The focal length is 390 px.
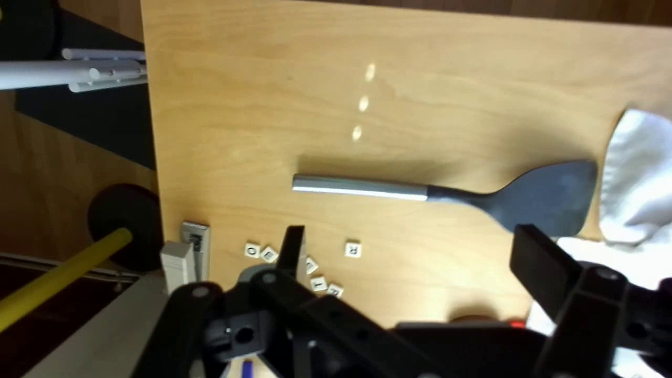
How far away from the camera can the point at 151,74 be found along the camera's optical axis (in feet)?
1.50

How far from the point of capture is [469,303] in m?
0.50

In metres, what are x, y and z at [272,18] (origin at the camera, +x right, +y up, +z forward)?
(-0.073, 0.187, 0.417)

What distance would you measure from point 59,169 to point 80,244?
0.31 meters

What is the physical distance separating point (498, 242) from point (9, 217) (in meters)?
1.85

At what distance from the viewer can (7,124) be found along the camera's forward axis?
1394 mm

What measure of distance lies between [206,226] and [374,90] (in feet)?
0.93

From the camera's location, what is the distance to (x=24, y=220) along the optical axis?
1.53m

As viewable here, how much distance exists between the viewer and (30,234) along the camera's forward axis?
1.55m

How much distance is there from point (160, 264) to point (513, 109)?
1.39 m

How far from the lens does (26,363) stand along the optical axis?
1.11 metres

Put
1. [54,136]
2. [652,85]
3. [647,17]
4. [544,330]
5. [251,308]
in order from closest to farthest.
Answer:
[251,308] < [652,85] < [544,330] < [647,17] < [54,136]

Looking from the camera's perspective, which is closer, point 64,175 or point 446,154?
point 446,154

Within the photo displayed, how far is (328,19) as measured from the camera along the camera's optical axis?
0.41 m

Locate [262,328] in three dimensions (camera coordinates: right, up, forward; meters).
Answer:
(-0.023, -0.041, 0.114)

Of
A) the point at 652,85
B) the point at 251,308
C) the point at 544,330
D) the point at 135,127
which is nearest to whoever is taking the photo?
the point at 251,308

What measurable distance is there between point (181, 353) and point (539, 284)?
119mm

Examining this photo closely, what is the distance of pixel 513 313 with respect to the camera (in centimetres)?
49.2

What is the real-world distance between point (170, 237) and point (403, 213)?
0.32 metres

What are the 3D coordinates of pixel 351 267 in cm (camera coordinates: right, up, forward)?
(1.6, -10.0, 50.5)

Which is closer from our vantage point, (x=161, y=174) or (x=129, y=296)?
(x=161, y=174)

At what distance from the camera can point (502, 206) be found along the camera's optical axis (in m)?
0.41

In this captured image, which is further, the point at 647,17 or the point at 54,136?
the point at 54,136
